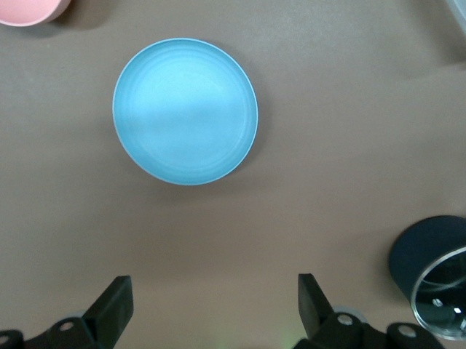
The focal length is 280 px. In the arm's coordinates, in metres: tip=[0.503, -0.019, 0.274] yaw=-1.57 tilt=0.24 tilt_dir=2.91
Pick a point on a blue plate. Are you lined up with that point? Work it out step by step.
Blue plate: pixel (186, 110)
Going straight down, the gripper lands at: (235, 154)
Gap right in the picture ≈ -0.071 m
Gap up in the picture ≈ 0.062 m
Picture right, in the arm's axes = (cos(yaw), sin(yaw)) = (cos(-1.57), sin(-1.57)) = (0.001, -1.000)
Picture up, in the arm's axes = (-sin(yaw), cos(yaw)) = (1.000, 0.001)
Move = gap right × picture right + gap up × picture up = -0.071 × (0.001, -1.000) + 0.062 × (1.000, 0.001) = (0.062, 0.071) m
New position = tip + move = (0.503, -0.019) + (0.062, 0.071) = (0.565, 0.052) m
Length of the move = √(0.062² + 0.071²) = 0.094 m
Lined up (within 0.02 m)? 0.094 ≥ 0.02, so no
